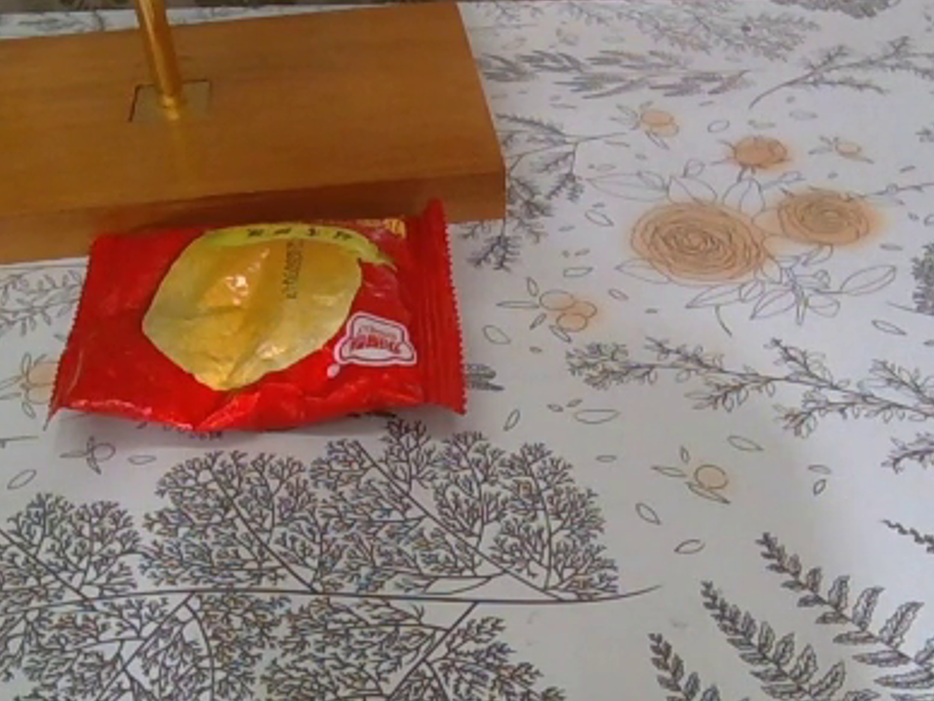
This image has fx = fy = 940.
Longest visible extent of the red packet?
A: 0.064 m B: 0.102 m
B
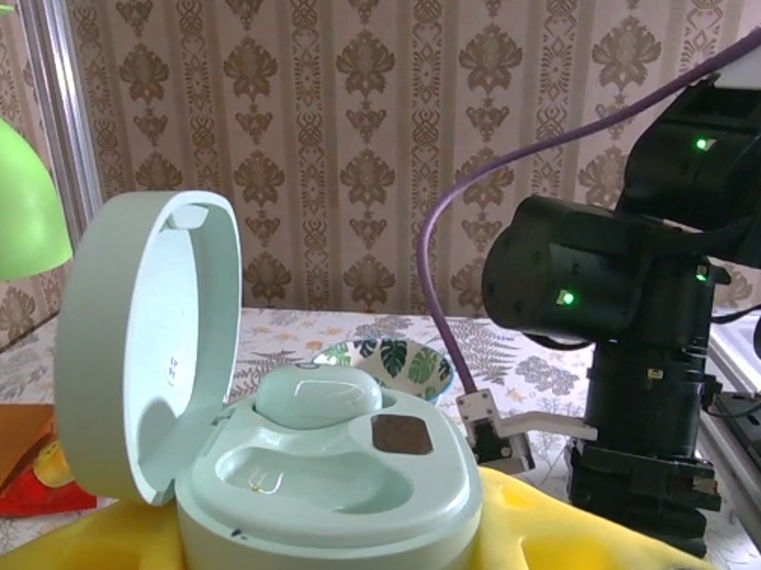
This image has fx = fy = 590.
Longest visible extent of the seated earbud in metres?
0.020 m
